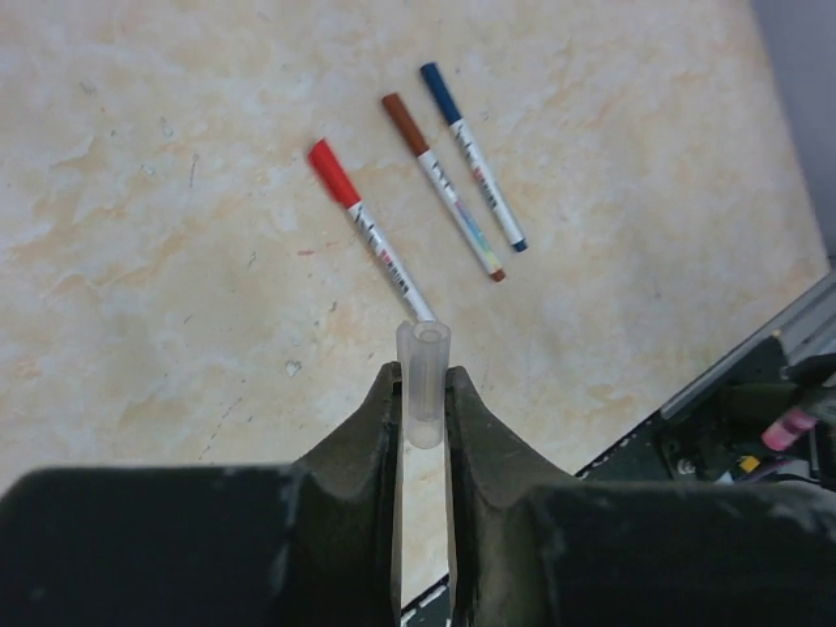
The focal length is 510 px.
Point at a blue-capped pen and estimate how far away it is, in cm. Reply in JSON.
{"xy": [486, 179], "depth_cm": 35.1}
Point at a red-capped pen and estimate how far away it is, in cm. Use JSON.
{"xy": [323, 160], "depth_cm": 29.7}
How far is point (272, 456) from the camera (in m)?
0.283
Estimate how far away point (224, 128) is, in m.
0.282
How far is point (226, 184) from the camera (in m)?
0.281
